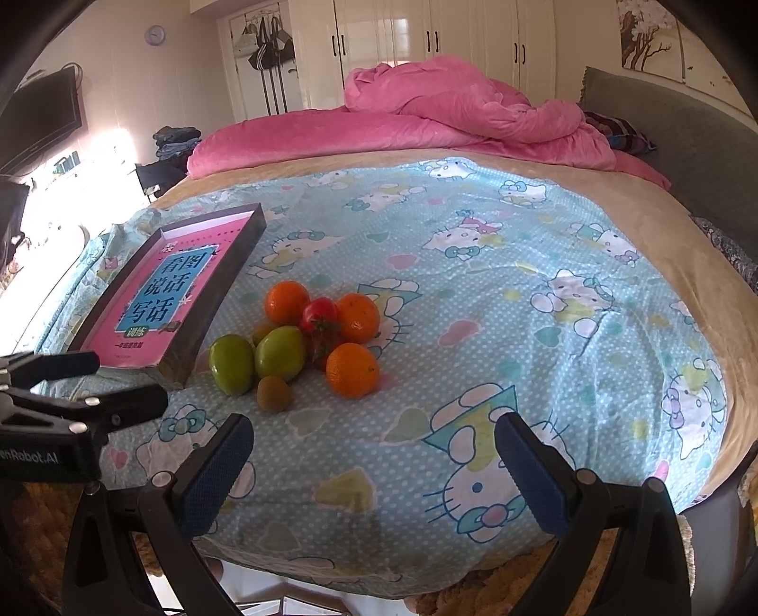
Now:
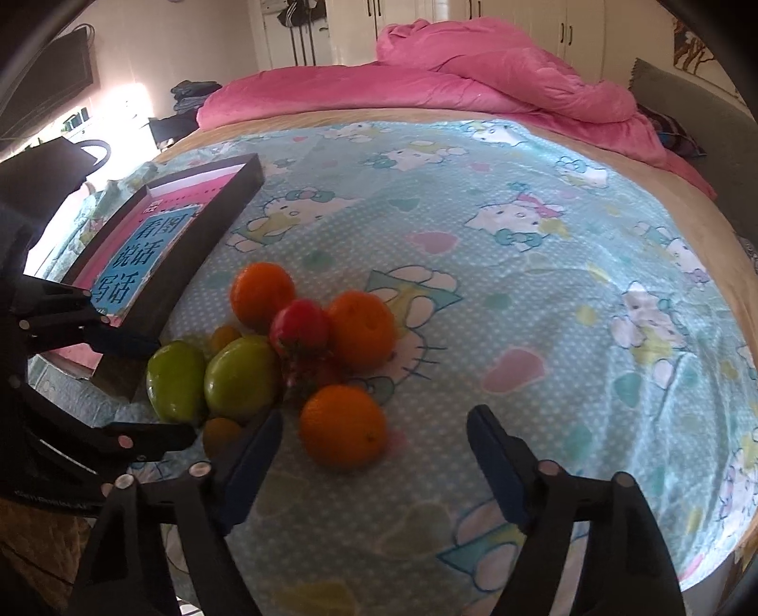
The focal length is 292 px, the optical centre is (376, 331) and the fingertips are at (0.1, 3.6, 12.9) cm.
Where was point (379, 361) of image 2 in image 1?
[371, 336]
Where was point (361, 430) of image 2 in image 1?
[366, 367]
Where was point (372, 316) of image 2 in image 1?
[365, 307]
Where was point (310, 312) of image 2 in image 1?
[327, 303]
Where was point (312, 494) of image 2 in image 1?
[336, 416]
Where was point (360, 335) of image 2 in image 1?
[359, 318]
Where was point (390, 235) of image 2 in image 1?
[369, 260]
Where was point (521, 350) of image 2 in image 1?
[463, 320]
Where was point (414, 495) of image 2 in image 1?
[401, 405]
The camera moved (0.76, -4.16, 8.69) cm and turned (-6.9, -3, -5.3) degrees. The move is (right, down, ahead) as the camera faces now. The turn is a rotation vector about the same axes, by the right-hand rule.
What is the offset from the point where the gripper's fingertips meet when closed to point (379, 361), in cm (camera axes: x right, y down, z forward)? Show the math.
Match in image 1: (371, 336)
Lens distortion: small
With the camera's turn undone = (371, 336) rotated by (6.9, 3, 5.3) degrees = (387, 301)
Shift in y = 301 - 361 = -60 px
Pixels from centre = 301 - 331 = -30 px
Depth = (focal length · move down - pixels from centre · move ahead) / shift = (292 · (-4.16) - (-30) · 8.69) / (-60) = (-1214.72 - (-260.7)) / (-60) = -954.02 / (-60) = 15.9 cm
Right of the camera = (x - centre x) · depth / focal length = (379 - 376) · 15.9 / 292 = 0.2 cm
Down from the camera = (y - centre y) · depth / focal length = (361 - 331) · 15.9 / 292 = 1.6 cm
Offset = (right, down, depth) - fingertips = (0.2, 1.6, 15.9) - (0.1, 3.6, 12.9) = (0.1, -2.0, 3.0) cm
Between the fingers? no
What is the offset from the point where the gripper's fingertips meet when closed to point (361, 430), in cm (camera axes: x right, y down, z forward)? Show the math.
Match in image 1: (366, 367)
Lens distortion: small
With the camera's turn undone = (366, 367) rotated by (6.9, 3, 5.3) degrees = (380, 331)
Shift in y = 331 - 430 = -99 px
Pixels from centre = 331 - 331 = 0 px
Depth = (focal length · move down - pixels from centre · move ahead) / shift = (292 · (-4.16) - 0 · 8.69) / (-99) = (-1214.72 - 0) / (-99) = -1214.72 / (-99) = 12.3 cm
Right of the camera ≈ -0.6 cm
Down from the camera ≈ 4.3 cm
Offset = (right, down, depth) - fingertips = (-0.6, 4.3, 12.3) - (0.1, 3.6, 12.9) = (-0.7, 0.7, -0.6) cm
Between the fingers? yes
